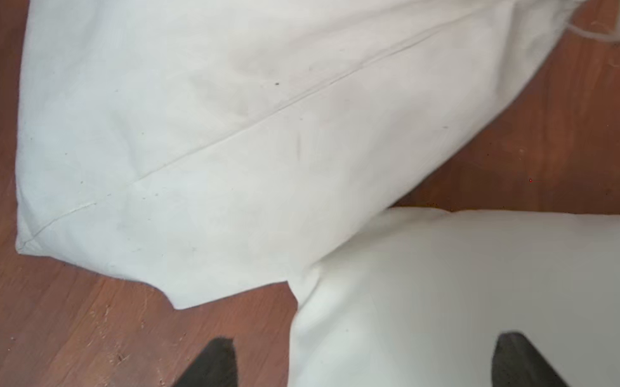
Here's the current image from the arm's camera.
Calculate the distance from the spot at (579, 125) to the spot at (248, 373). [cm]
Best guess: 22.1 cm.
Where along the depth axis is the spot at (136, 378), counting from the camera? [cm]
Estimated at 26.0 cm.
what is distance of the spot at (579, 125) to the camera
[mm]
It's roughly 223 mm from the lens.
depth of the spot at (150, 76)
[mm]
Close to 190 mm.
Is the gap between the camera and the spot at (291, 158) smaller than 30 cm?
yes
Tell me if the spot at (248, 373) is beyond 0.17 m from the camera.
yes
